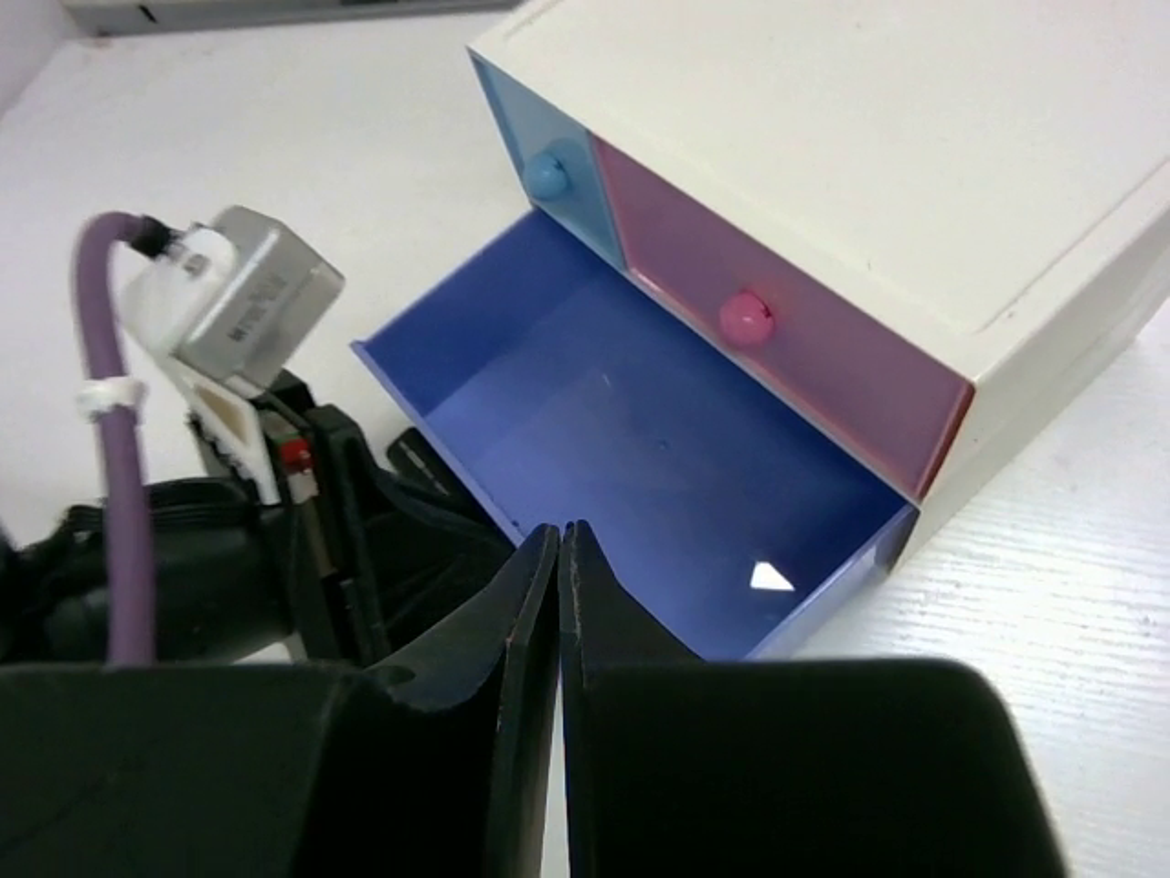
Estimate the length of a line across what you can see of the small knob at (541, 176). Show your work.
Actual size ≈ 1.9 cm
Endpoints: (528, 162), (560, 195)
Apparent size = √((560 − 528)² + (195 − 162)²) = 46 px
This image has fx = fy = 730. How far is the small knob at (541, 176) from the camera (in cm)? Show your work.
Distance from the camera = focal length × actual size ÷ apparent size = 730 × 1.9 ÷ 46 = 30.2 cm
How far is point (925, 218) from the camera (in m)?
0.197
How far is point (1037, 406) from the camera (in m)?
0.266
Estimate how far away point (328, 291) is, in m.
0.193
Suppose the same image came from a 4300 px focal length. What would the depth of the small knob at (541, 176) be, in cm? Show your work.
Distance from the camera = focal length × actual size ÷ apparent size = 4300 × 1.9 ÷ 46 = 177.6 cm
